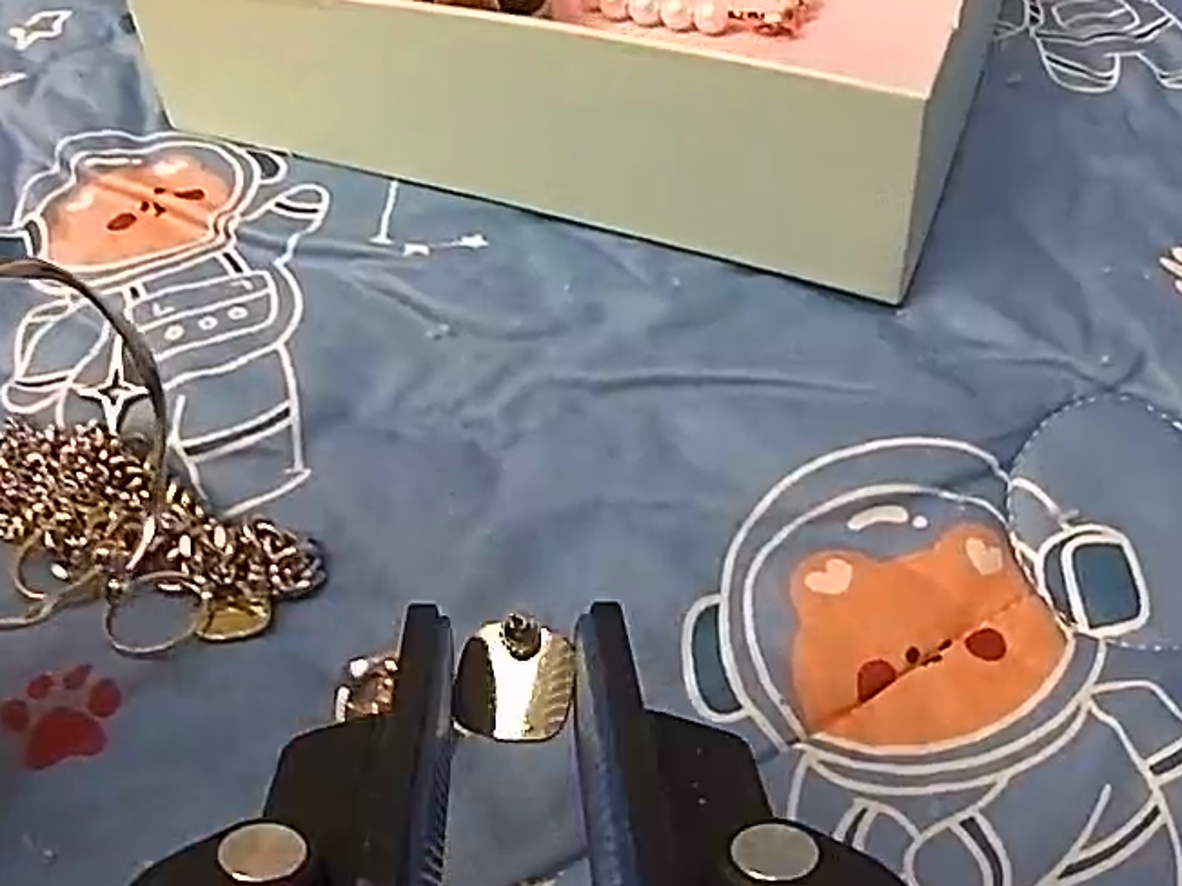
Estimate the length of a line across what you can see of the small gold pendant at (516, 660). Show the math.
Real span ≈ 1.4 cm
Endpoints: (509, 744), (521, 613)
Span in the image = √((521 - 509)² + (744 - 613)²) = 132 px
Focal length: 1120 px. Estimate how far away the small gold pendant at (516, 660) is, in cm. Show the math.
Depth = focal length · real span / span in the image = 1120 · 1.4 / 132 = 11.9 cm
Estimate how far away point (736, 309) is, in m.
0.219
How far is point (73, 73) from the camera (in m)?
0.315
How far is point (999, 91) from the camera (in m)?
0.262
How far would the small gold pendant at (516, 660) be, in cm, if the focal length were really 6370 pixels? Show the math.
Depth = focal length · real span / span in the image = 6370 · 1.4 / 132 = 67.6 cm
